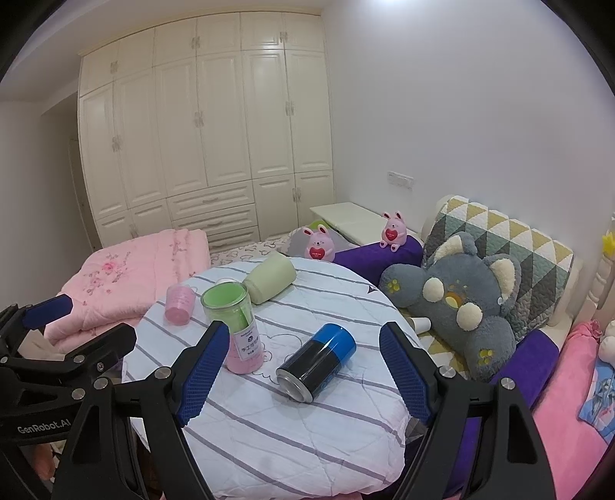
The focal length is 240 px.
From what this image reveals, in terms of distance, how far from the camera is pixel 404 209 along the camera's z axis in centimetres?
140.7

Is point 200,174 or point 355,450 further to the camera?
point 200,174

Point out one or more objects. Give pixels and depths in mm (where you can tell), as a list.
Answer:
- grey plush toy (457,304): 669 mm
- clear tumbler (236,323)
- pale green cup (269,279): 483 mm
- pink cup (179,304): 426 mm

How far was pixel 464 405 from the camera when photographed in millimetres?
54

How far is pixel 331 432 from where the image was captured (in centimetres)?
24.0

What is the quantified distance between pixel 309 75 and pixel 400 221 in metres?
1.759

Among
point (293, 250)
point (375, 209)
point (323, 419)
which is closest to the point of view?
point (323, 419)

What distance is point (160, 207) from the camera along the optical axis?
1779mm

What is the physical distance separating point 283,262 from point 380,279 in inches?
21.97

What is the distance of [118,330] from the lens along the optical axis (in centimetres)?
10.1

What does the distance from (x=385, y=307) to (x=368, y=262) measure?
1.610 feet

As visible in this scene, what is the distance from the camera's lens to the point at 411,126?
112.2 cm

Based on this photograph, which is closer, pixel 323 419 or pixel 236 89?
pixel 323 419

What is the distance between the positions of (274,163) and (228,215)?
2.063 ft

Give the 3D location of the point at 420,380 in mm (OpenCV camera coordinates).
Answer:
(43, 42, 71)

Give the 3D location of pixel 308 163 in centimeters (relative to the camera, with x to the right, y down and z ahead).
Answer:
(4.5, -94.3, 208.6)

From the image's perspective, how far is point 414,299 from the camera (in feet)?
2.730

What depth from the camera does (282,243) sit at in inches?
68.86
